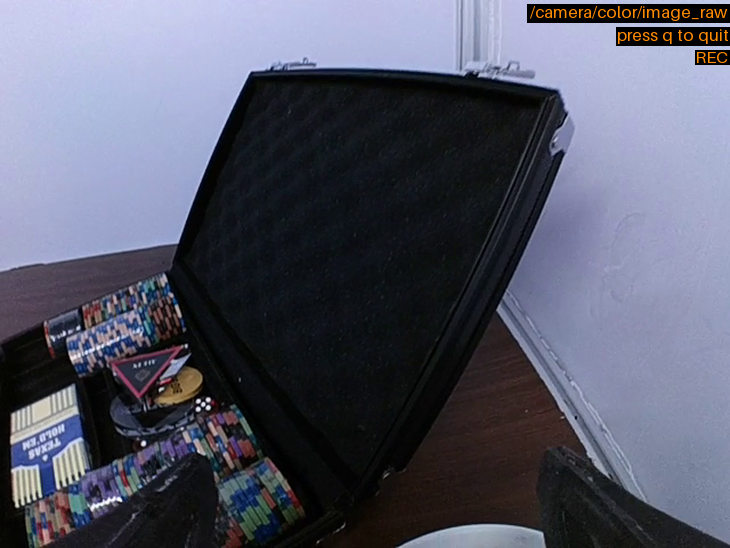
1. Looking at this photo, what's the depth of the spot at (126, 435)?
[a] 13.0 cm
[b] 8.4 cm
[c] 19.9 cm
c
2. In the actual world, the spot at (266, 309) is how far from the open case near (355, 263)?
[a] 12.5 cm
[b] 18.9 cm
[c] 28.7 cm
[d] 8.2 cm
d
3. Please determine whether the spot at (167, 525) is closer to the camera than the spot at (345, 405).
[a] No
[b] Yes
b
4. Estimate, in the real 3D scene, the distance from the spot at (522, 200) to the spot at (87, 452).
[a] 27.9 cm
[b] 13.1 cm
a
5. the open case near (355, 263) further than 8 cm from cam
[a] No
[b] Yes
b
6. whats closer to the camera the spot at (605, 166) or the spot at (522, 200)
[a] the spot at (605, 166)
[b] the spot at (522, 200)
b
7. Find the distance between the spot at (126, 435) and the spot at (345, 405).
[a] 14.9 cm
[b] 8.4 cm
a
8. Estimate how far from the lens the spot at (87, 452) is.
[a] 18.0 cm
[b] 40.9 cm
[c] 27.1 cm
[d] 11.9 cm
a
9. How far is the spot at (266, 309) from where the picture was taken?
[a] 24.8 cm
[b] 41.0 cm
a
